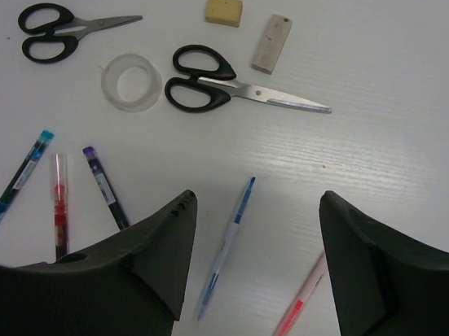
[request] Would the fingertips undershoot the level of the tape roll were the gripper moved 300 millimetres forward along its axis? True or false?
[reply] false
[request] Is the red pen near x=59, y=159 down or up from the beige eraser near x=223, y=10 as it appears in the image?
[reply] down
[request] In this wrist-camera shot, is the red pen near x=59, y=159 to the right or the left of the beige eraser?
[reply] left
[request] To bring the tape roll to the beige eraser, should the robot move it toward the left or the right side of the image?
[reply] right
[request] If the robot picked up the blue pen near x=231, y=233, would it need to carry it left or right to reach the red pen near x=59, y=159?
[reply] left
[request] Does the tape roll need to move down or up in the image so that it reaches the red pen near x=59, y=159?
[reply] down
